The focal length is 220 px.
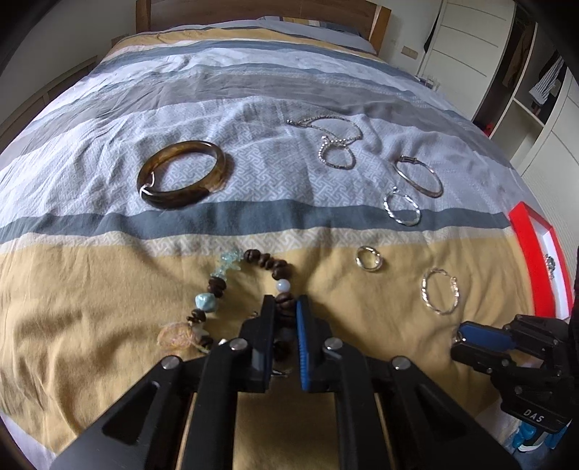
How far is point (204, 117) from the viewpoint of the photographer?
0.205 meters

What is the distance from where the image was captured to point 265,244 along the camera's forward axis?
0.133 m

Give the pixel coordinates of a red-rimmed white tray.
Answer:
(539, 260)

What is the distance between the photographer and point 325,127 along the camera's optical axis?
234mm

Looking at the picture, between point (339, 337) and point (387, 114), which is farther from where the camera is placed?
point (387, 114)

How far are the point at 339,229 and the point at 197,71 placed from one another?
431 millimetres

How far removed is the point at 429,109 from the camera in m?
0.381

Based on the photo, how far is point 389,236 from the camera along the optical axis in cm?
15.6

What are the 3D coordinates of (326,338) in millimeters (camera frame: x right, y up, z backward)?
(17, -39, -85)

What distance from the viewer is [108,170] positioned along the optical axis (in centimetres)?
14.7

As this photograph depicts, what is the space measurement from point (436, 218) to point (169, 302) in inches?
8.99

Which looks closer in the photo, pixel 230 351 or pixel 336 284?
pixel 230 351

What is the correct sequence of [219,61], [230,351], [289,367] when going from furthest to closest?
[219,61] > [289,367] > [230,351]

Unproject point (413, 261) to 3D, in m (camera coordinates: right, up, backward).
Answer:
(0.095, -0.014, -0.148)

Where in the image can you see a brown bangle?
(180, 173)

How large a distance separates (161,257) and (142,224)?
3.3 cm

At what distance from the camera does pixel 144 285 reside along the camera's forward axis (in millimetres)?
105

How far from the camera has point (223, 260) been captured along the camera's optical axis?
124 mm

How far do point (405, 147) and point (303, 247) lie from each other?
226mm

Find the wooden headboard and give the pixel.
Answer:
[253,11]
